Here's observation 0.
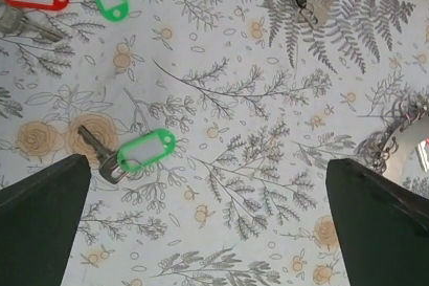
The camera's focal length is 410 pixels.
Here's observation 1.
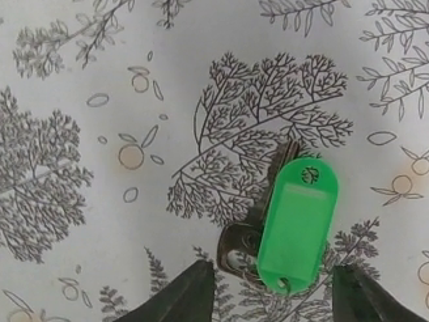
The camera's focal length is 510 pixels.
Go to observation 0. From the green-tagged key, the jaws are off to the right as seen in the photo.
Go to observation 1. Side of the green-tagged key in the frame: right.
